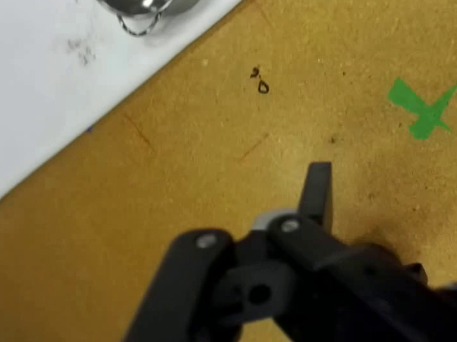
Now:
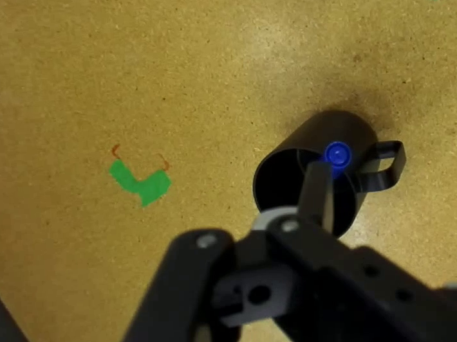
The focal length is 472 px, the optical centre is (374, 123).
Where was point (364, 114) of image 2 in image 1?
[386, 242]
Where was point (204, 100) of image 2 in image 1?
hidden
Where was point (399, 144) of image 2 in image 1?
[419, 265]
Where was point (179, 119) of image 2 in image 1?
hidden
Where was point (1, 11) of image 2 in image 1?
[77, 204]
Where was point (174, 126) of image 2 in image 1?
hidden
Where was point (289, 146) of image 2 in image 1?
hidden
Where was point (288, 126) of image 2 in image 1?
hidden
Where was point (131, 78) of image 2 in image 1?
hidden
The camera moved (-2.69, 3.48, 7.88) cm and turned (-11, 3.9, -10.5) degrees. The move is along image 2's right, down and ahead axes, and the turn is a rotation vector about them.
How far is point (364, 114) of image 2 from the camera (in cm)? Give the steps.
Same point in image 1: (386, 242)
Lens distortion: small
With the camera's turn undone = (386, 242) rotated by (11, -3.9, 10.5) degrees = (341, 147)
Shift in y = 147 − 114 = 33 px
Pixels from centre = 147 − 123 = 24 px
Depth = (focal length × move down − pixels from centre × move ahead) ÷ shift = (472 × 3.48 − 24 × 7.88) ÷ 33 = (1642.56 − 189.12) ÷ 33 = 1453.44 ÷ 33 = 44.0 cm
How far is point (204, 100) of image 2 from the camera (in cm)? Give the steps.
Same point in image 1: hidden, so can't triangulate
Depth ≈ 47.6 cm
